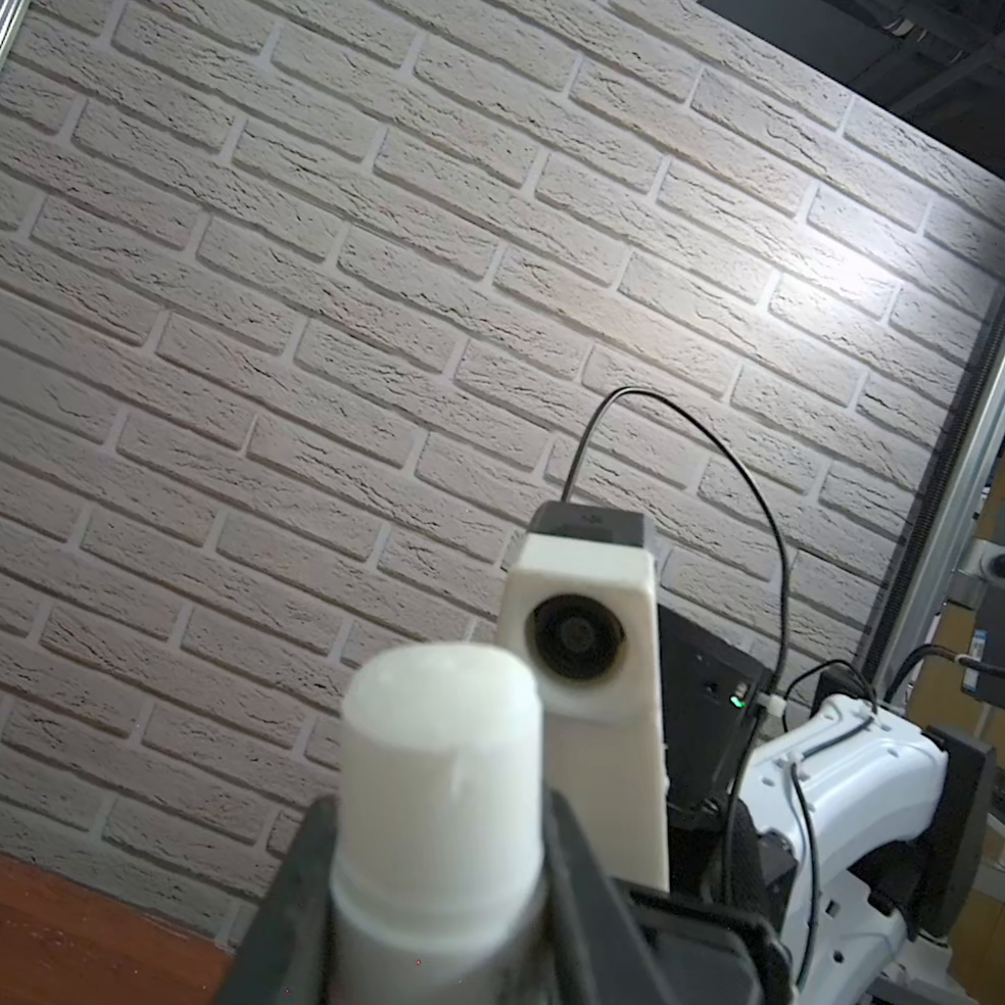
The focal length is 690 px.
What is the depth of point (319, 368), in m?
0.660
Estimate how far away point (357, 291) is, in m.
0.660
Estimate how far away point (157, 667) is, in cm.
65.7
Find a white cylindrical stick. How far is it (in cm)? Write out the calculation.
Position in the image: (440, 842)
Edges: (339, 830), (542, 832)
Apparent size = sqrt((542 - 339)**2 + (832 - 830)**2) = 203 px
True size ~ 2.2 cm
Distance = focal length * true size / apparent size = 690 * 2.2 / 203 = 7.5 cm
